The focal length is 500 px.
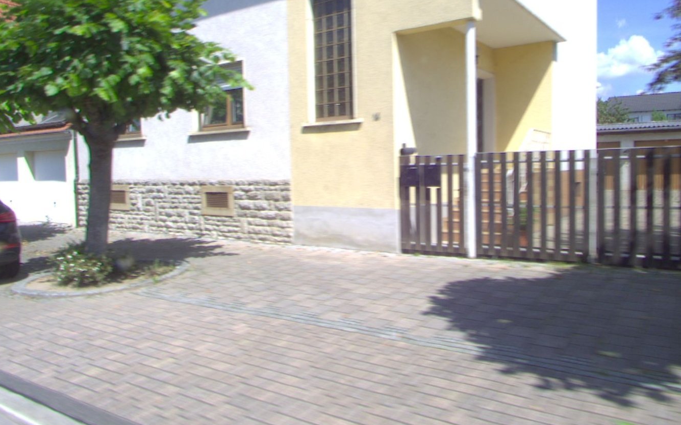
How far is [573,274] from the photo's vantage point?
6.38 metres

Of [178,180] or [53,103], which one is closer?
[53,103]

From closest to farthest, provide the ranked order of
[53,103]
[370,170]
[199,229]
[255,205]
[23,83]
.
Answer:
[23,83] < [53,103] < [370,170] < [255,205] < [199,229]

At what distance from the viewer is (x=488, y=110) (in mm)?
11750

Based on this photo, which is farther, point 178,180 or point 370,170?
point 178,180

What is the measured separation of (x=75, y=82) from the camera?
5886 millimetres

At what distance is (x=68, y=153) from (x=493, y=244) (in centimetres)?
1249

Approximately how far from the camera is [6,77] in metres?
6.94

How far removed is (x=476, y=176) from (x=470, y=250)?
1.11m

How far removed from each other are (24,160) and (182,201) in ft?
25.7

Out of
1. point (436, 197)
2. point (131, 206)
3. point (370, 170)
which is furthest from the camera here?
point (131, 206)

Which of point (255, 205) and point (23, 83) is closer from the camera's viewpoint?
point (23, 83)

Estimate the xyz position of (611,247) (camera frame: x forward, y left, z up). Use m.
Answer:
(8.01, -4.49, -0.57)

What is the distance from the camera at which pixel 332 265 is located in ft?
25.2

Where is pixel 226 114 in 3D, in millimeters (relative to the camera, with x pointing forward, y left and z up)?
(11483, 2554, 2134)

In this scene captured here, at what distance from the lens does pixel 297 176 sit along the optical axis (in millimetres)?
9623

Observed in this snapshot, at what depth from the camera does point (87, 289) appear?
715 cm

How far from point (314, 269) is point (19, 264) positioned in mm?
4674

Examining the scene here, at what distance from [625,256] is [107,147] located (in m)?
7.44

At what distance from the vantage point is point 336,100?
902 cm

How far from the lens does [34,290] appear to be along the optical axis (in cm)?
691

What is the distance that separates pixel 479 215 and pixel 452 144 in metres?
2.74

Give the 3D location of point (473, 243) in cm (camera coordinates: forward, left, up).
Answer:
(764, -207, -47)
